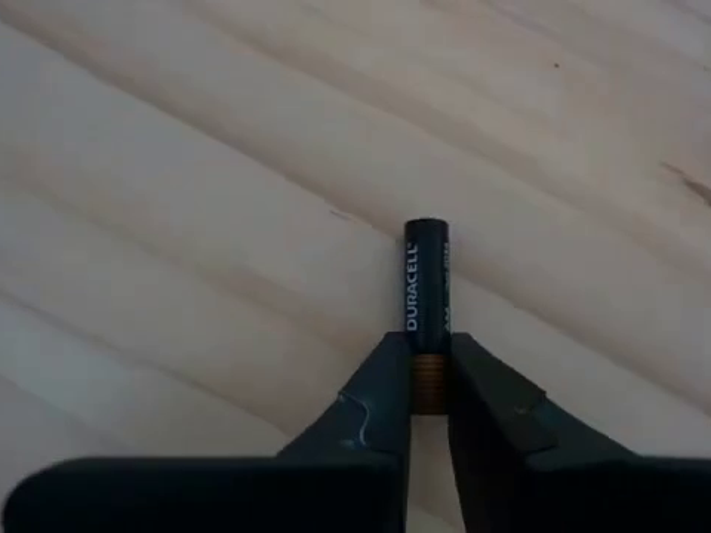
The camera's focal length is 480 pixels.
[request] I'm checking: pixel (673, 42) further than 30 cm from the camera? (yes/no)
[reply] No
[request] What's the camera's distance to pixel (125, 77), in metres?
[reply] 0.112
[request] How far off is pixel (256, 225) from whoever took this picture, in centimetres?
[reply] 10.7
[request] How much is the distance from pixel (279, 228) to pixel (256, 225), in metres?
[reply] 0.005
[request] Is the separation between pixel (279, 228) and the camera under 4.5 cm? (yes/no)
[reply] No
